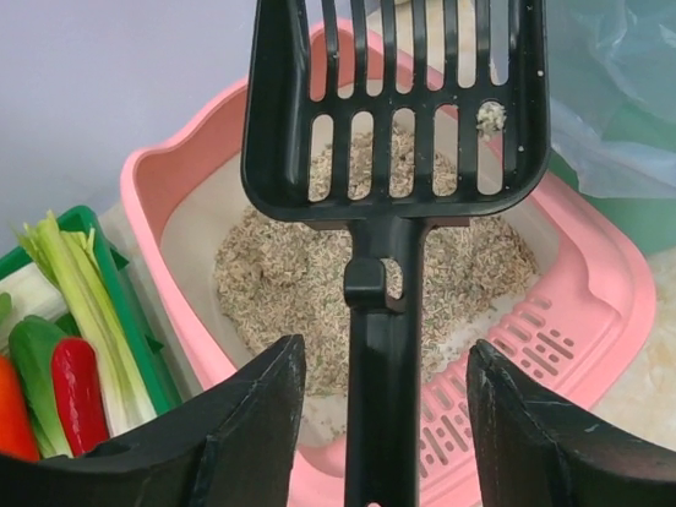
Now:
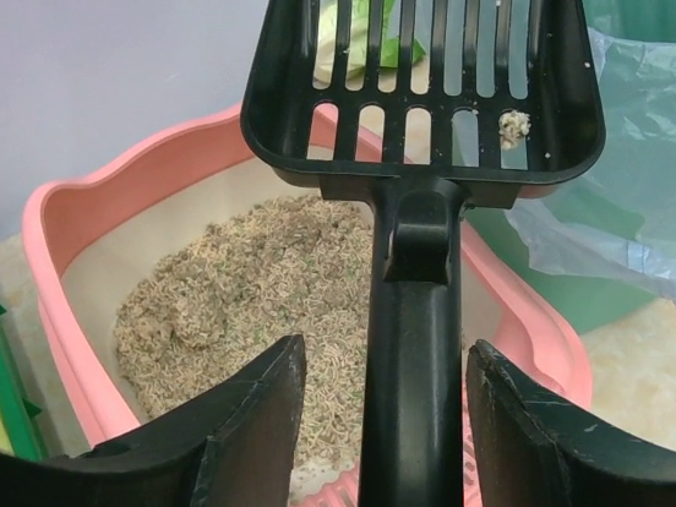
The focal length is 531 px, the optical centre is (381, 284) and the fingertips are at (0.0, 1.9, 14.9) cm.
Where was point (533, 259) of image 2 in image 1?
[582, 183]
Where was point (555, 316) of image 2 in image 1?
[618, 239]
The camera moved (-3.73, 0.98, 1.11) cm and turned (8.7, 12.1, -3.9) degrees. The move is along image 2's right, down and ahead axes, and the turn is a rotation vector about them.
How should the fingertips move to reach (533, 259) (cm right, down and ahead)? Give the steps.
Match in image 1: (582, 183)
Lens distortion: small
With the camera's turn undone = (582, 183) rotated by (-8.7, -12.1, 3.9) degrees = (463, 277)
Parallax in x = 463 - 533 = -70 px
Pixels from centre = 463 - 381 = 82 px
Depth = (focal length · move right - pixels from centre · move ahead) / parallax = (531 · (-3.73) - 82 · 1.11) / (-70) = (-1980.63 - 91.02) / (-70) = -2071.65 / (-70) = 29.6 cm
Right of the camera = (x - centre x) · depth / focal length = (533 - 381) · 29.6 / 531 = 8.5 cm
Down from the camera = (y - centre y) · depth / focal length = (259 - 284) · 29.6 / 531 = -1.4 cm
From the fingertips = (right, down, depth) - fingertips = (8.5, -1.4, 29.6) - (0.0, 1.9, 14.9) = (8.5, -3.3, 14.7) cm
If I closed now, would that point be between the fingertips? no
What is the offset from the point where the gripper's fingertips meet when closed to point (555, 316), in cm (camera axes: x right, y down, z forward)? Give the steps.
Match in image 1: (618, 239)
Lens distortion: small
With the camera's turn undone = (618, 239) rotated by (-8.7, -12.1, 3.9) degrees = (493, 332)
Parallax in x = 493 - 555 = -62 px
Pixels from centre = 493 - 381 = 112 px
Depth = (focal length · move right - pixels from centre · move ahead) / parallax = (531 · (-3.73) - 112 · 1.11) / (-62) = (-1980.63 - 124.32) / (-62) = -2104.95 / (-62) = 34.0 cm
Right of the camera = (x - centre x) · depth / focal length = (555 - 381) · 34.0 / 531 = 11.1 cm
Down from the camera = (y - centre y) · depth / focal length = (316 - 284) · 34.0 / 531 = 2.0 cm
From the fingertips = (right, down, depth) - fingertips = (11.1, 2.0, 34.0) - (0.0, 1.9, 14.9) = (11.1, 0.1, 19.1) cm
If I closed now, would that point be between the fingertips? no
